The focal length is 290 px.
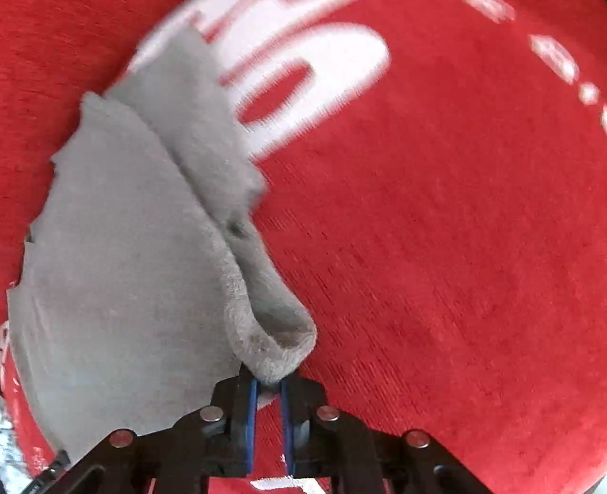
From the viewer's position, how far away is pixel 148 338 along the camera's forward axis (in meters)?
0.15

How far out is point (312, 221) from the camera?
118mm

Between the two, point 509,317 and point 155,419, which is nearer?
point 509,317

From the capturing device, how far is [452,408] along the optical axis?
0.297 feet

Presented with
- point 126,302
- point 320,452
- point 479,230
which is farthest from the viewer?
point 126,302

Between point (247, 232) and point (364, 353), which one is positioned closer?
point (364, 353)

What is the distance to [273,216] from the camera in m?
0.12

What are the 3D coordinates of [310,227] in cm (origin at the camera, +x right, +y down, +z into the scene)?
(0.3, -0.8, 11.8)

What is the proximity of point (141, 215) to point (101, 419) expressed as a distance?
0.16m

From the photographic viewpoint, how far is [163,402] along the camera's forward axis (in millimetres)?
141

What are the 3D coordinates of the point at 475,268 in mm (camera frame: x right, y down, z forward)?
(62, 6, 93)

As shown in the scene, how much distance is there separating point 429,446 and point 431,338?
4.2 cm

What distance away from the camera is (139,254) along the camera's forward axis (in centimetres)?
16.0

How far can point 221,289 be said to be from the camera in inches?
5.17

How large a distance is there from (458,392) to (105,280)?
0.712 feet

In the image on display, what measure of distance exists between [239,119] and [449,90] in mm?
100

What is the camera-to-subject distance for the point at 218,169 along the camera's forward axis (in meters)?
0.15

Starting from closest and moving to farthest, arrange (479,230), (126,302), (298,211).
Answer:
1. (479,230)
2. (298,211)
3. (126,302)

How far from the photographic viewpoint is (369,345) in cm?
10.5

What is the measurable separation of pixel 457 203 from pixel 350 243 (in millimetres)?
44

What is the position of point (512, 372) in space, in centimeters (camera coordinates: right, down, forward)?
(8.1, 4.3, 8.4)

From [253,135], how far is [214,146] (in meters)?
0.03
